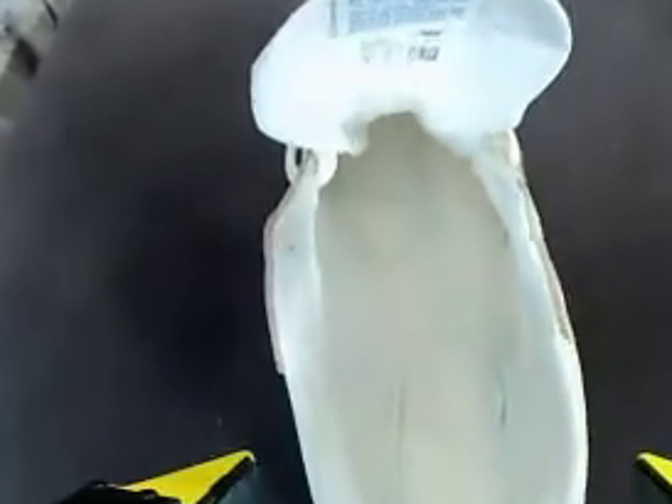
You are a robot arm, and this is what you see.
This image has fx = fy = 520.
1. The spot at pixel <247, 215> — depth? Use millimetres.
291 mm
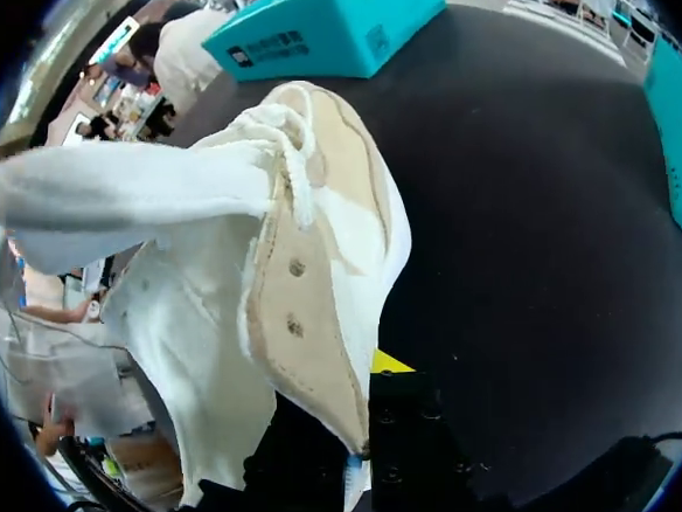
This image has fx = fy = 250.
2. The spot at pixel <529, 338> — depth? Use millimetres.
130 mm
